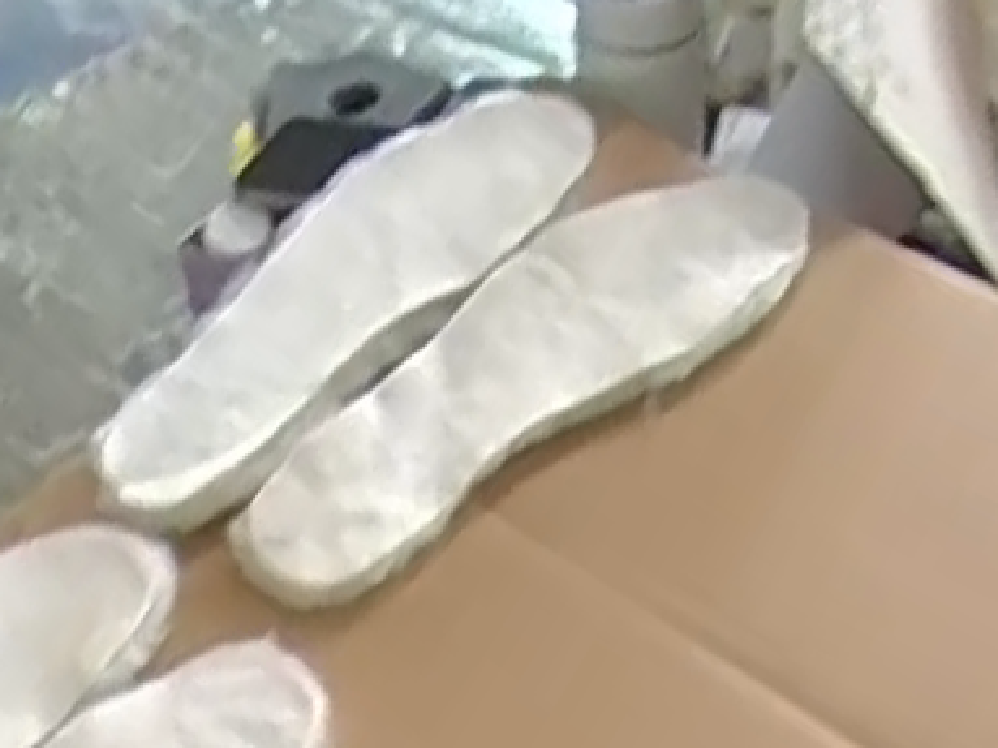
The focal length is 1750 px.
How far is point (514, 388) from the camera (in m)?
0.713
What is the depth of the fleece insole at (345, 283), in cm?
77.1
